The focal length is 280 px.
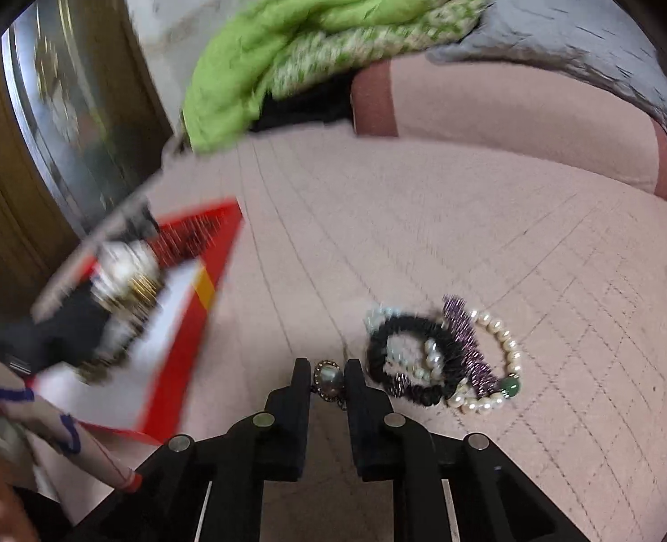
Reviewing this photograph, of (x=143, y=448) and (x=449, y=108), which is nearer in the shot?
(x=143, y=448)

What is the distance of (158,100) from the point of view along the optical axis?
82.2cm

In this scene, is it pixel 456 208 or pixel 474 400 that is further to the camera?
pixel 456 208

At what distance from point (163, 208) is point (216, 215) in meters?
0.224

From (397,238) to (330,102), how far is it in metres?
0.479

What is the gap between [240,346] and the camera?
18.5cm

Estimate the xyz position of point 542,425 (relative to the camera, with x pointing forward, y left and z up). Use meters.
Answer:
(0.104, -0.122, -0.084)

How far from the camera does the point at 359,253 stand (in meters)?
0.236

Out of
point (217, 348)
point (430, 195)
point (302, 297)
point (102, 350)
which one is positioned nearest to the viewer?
point (102, 350)

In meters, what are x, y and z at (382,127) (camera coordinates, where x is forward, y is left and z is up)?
(0.499, -0.100, 0.291)

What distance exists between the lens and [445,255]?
0.218 m

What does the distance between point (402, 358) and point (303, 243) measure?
0.485ft

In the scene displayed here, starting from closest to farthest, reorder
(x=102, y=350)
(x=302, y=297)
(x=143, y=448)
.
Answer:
(x=102, y=350), (x=143, y=448), (x=302, y=297)

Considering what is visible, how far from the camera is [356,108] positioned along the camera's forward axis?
521 mm

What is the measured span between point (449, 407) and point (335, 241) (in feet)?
0.571

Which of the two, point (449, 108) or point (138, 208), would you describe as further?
point (449, 108)

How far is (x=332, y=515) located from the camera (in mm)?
94

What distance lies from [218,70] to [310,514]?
2.691ft

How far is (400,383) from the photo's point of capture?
139mm

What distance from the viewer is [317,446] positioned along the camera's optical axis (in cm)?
12.5

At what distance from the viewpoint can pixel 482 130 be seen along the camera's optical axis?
41.6 cm

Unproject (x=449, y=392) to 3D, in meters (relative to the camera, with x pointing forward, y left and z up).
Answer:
(0.123, -0.061, -0.061)

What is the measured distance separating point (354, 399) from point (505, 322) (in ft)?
0.446
